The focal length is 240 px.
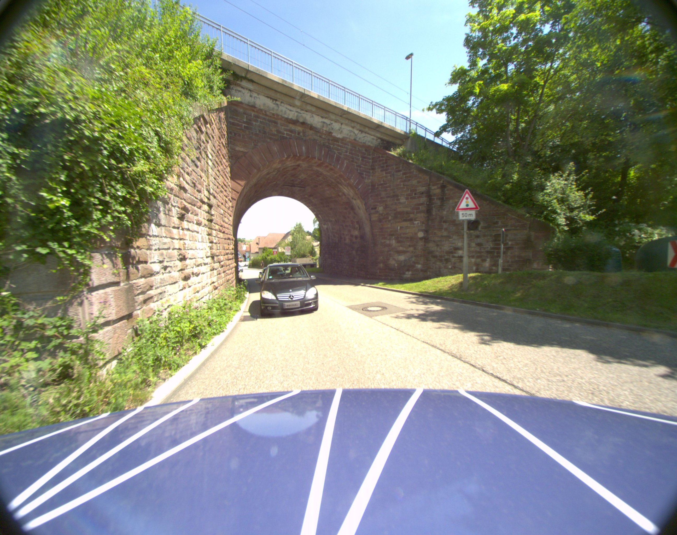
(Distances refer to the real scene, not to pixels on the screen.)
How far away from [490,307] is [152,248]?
8126 millimetres

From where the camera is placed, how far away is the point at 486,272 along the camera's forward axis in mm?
11818

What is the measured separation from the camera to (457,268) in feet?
41.0

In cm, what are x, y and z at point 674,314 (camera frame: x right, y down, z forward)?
(632, 84, 449)

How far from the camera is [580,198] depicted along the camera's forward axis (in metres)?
10.7

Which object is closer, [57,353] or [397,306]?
[57,353]

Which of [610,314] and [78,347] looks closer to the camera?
[78,347]

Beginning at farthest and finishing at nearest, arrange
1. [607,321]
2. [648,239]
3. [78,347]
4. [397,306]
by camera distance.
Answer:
[648,239] > [397,306] > [607,321] > [78,347]

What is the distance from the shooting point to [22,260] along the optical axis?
2039 mm

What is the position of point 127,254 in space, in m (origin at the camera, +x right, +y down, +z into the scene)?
(-2.66, -0.19, 2.98)

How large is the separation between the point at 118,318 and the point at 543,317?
8079mm

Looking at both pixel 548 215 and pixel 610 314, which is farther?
pixel 548 215

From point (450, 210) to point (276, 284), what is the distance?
993 centimetres

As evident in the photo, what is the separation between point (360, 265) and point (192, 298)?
1198 cm

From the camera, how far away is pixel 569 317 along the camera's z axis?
18.1 ft

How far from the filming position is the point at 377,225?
14744 millimetres

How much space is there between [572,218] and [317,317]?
39.6 feet

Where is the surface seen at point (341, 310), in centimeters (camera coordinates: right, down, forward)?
(6, 139, 814)

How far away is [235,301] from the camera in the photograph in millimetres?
9133

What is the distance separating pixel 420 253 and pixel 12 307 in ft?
44.8

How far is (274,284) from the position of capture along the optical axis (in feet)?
24.5

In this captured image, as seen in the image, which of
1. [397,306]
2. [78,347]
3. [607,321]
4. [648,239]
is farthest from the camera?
[648,239]

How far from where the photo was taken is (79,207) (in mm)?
2066
